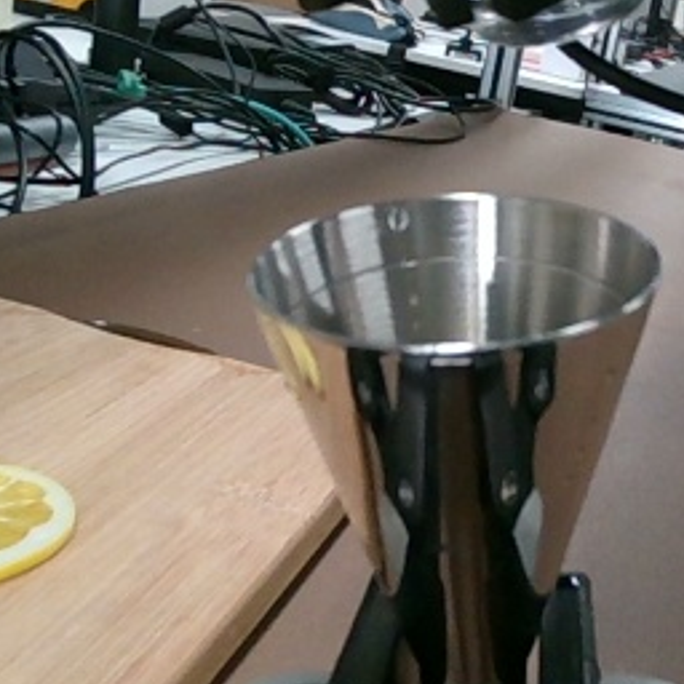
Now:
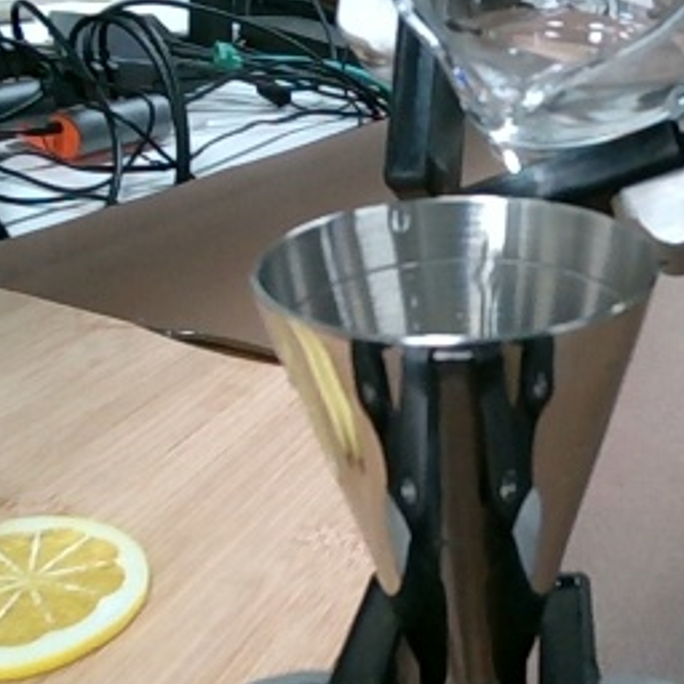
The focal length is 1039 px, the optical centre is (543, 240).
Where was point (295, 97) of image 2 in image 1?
[197, 128]
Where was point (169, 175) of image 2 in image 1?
[73, 190]
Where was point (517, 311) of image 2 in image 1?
moved
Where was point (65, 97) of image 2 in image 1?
out of view
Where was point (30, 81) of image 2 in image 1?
out of view
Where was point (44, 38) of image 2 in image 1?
out of view
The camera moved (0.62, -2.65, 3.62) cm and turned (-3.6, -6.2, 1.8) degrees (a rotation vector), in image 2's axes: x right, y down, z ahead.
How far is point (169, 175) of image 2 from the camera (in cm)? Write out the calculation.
In image 1: (73, 190)
Lens distortion: small
With the camera's turn undone = (73, 190) rotated by (3.6, 6.2, -1.8) degrees = (199, 140)
Parallax in y = 140 - 175 = -35 px
Pixels from centre = 140 - 240 = -100 px
Depth = (focal length * move down - pixels from centre * move ahead) / parallax = (1039 * (-2.65) - (-100) * 3.62) / (-35) = (-2753.35 - (-362)) / (-35) = -2391.35 / (-35) = 68.3 cm
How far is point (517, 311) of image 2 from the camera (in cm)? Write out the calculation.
In image 1: it moved, so can't triangulate
Estimated depth ≈ 14.3 cm
